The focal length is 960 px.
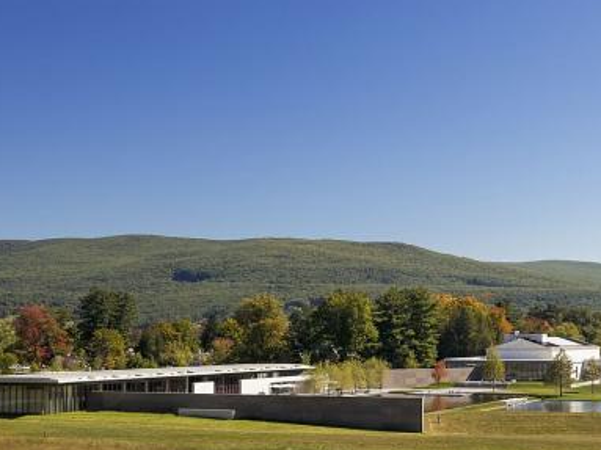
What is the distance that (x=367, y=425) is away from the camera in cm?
6871

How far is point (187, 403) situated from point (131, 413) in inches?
191

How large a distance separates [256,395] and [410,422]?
13.0 meters

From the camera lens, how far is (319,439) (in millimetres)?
57433

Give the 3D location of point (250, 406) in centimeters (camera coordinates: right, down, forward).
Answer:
(-369, 1380, 7386)

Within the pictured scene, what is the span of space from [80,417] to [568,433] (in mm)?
35167

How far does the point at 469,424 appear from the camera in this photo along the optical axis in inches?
2796

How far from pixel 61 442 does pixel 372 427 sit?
2412cm

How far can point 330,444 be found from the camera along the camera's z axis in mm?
54555

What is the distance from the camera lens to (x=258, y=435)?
2338 inches

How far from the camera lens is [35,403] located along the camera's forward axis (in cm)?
7760

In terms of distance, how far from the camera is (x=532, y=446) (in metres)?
54.0

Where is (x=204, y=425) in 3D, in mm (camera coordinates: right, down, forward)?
(-6313, 13524, 66006)

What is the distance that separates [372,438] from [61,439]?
18.1 metres

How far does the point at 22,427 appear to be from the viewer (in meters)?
64.1

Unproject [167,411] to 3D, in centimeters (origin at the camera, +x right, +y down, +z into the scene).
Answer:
(-1033, 1473, 7769)

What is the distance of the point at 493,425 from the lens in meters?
69.4
